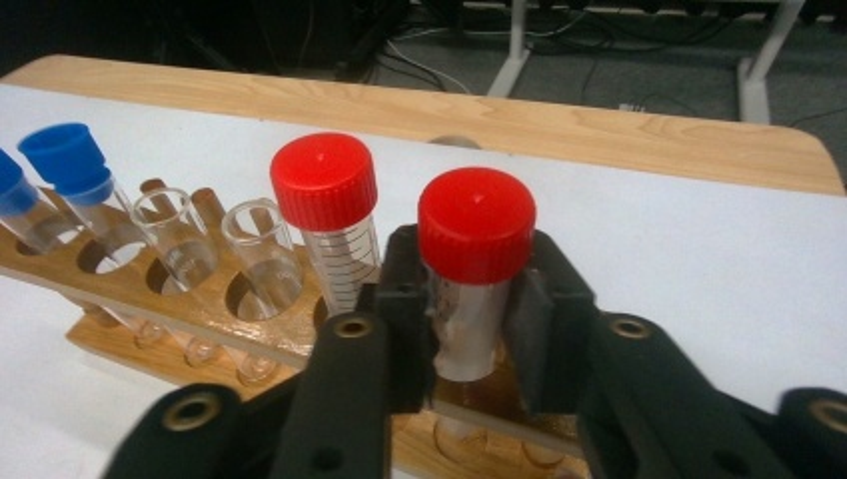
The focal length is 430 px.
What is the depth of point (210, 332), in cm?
12.1
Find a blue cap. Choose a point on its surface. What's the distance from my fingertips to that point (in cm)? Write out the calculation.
Where the fingertips would meet: at (457, 272), depth ≈ 11.2 cm
Blue cap: at (60, 148), depth ≈ 11.3 cm
Ahead = object depth - fingertip depth = 11.3 - 11.2 = 0.1 cm
Right of the fingertips ≈ -10.4 cm
Down from the fingertips ≈ -3.2 cm
Distance = sqrt(ahead^2 + right^2 + down^2) = sqrt(0.1^2 + (-10.4)^2 + (-3.2)^2) = 10.9 cm
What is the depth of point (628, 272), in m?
0.221
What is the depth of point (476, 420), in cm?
9.0
